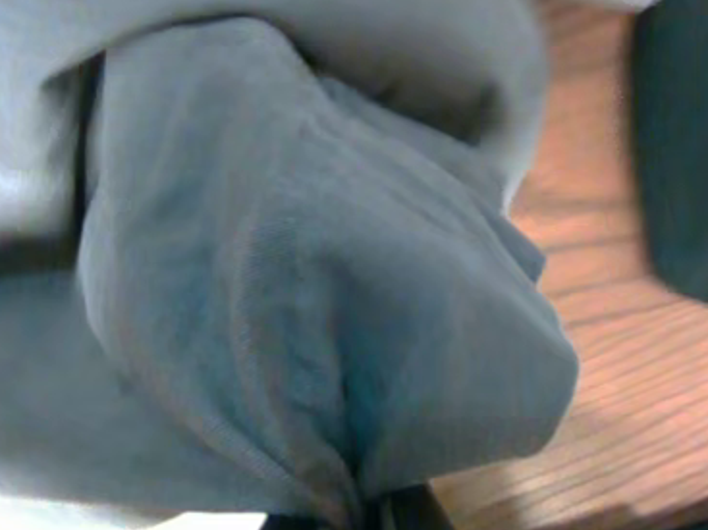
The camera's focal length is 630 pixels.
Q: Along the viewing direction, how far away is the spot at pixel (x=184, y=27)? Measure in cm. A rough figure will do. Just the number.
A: 23
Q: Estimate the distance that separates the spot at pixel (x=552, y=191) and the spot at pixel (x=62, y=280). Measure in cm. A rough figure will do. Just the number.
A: 21
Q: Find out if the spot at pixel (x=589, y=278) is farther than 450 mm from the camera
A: nope
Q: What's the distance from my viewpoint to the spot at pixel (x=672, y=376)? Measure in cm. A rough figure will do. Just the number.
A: 29
